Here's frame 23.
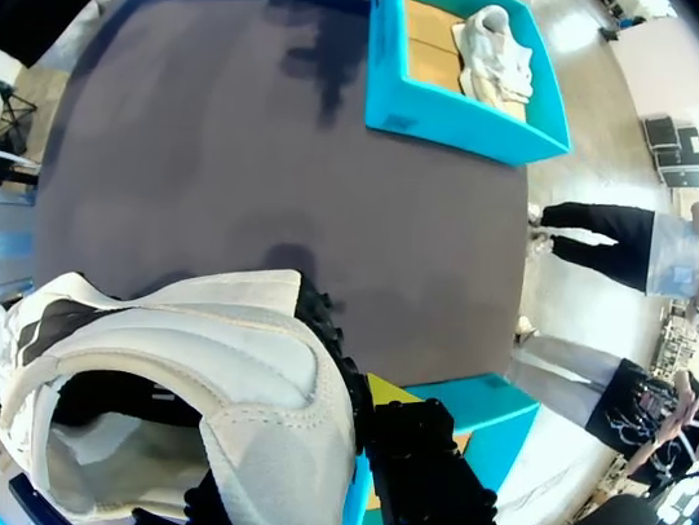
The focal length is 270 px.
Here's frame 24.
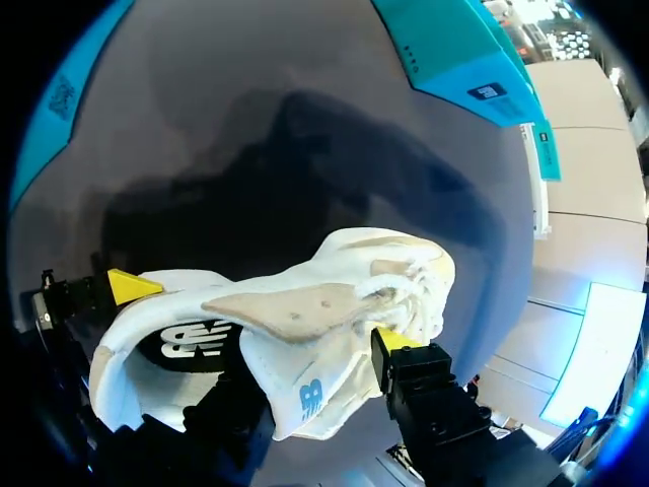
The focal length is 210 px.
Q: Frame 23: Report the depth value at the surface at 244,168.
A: Estimated at 13.3 inches.
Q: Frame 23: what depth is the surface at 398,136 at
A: Depth: 14.9 inches.
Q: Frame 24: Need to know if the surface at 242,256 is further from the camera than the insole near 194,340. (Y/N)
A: Y.
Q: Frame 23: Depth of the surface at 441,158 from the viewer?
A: It's 15.6 inches away.
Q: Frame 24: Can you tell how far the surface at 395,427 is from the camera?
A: The camera is 11.4 inches from the surface at 395,427.
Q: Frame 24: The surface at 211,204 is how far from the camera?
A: Somewhere near 5.4 inches.
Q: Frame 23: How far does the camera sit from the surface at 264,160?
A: It's roughly 13.5 inches from the lens.
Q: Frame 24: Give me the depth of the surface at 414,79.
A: The depth is 7.9 inches.
